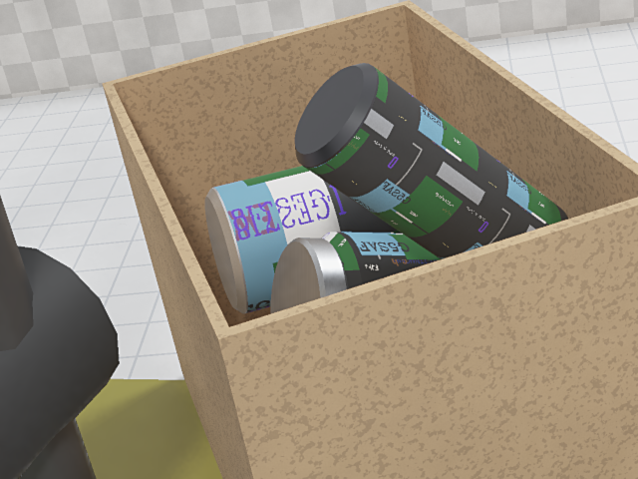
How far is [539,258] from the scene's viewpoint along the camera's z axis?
47.2cm

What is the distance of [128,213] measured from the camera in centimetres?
103.0

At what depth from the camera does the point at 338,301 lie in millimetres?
450

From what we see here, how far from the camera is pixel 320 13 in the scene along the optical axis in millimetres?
1241

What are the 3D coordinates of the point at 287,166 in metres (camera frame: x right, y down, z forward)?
(-0.020, -0.048, 0.751)

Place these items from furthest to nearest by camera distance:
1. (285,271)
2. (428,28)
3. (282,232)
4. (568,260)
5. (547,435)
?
1. (428,28)
2. (282,232)
3. (285,271)
4. (547,435)
5. (568,260)

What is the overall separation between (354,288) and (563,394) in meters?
0.119

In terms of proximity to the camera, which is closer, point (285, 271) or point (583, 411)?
point (583, 411)

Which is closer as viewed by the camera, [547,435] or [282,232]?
[547,435]

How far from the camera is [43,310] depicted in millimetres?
473

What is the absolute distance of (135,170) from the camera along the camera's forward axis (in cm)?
63.2

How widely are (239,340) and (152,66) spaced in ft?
2.918

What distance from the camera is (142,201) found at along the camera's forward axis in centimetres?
65.6

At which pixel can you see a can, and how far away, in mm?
(414,167), 495 mm

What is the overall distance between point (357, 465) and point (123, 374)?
1.188ft

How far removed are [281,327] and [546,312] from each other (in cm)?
11.7

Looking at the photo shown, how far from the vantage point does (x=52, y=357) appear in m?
0.468

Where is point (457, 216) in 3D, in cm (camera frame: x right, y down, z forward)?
(6.1, -1.0, 51.1)
